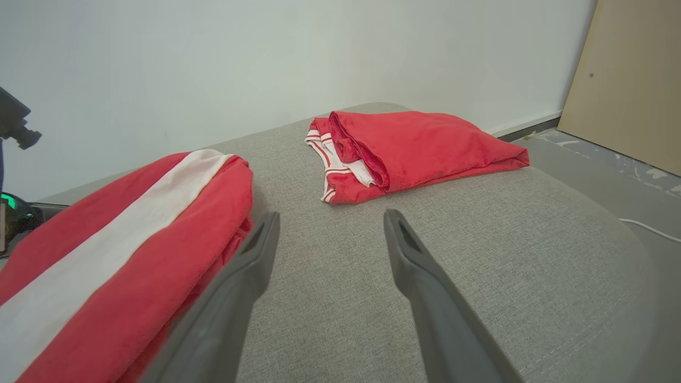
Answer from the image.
1. What's the range from the camera to point <64, 78> (cm)? A rough figure will do. Leave out the unit.
46
2. Please tell me whether point <435, 368> or point <326, 270> is farther from the camera.
point <326, 270>
3. Point <304, 280> or point <354, 183>: which one is farther away from the camera?
point <354, 183>
4. Looking at this photo, what's the depth of point <439, 102> (cm)? A rough figure will do. Leave out the unit.
77
